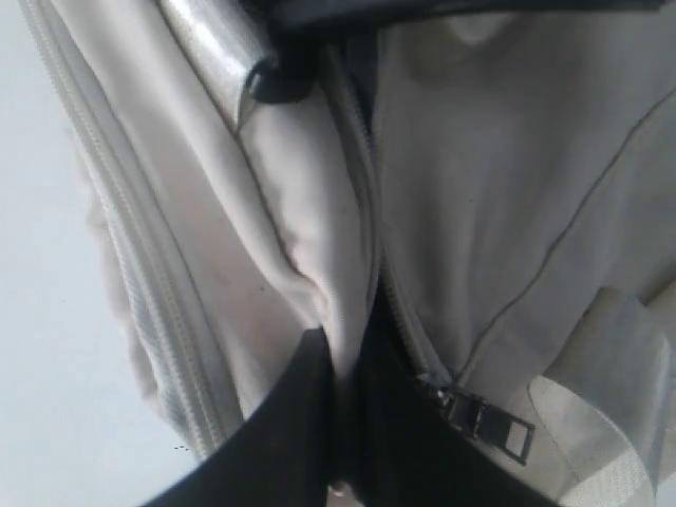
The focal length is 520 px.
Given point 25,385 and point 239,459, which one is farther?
point 25,385

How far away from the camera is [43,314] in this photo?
35.6 cm

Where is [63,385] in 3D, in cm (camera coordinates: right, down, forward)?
(-17.7, 10.1, 34.2)

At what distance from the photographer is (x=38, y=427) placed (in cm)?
34.0

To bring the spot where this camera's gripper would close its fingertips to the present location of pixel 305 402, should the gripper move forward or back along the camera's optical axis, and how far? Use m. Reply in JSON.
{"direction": "back", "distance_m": 0.035}

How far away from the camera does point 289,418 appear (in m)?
0.08

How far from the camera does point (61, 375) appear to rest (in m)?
0.34

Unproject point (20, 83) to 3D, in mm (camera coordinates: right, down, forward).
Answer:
(-243, -112, 404)

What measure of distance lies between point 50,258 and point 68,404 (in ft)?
0.33

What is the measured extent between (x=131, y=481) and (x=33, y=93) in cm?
28.9

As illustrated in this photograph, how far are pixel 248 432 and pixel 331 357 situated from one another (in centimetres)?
2.8

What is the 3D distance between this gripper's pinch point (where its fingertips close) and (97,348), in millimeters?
278

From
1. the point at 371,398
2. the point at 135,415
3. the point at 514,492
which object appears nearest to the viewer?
the point at 514,492

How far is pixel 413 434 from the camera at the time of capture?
7.6cm

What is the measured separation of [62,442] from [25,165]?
0.20 m

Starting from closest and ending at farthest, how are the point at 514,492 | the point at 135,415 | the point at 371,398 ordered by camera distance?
the point at 514,492 → the point at 371,398 → the point at 135,415

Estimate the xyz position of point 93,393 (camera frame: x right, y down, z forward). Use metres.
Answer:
(-0.156, 0.105, 0.337)

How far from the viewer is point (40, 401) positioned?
343 mm

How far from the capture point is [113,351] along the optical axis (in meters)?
0.34

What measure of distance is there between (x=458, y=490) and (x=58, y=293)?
1.178 ft

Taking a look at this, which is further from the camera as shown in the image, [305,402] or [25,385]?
[25,385]

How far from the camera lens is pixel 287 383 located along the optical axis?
0.09m

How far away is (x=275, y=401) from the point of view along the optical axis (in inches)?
3.37

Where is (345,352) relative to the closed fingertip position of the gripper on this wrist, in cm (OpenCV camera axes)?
(0.0, -0.8, -1.7)

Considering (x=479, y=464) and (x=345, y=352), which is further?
(x=345, y=352)

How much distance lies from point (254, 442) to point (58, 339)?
0.33 meters
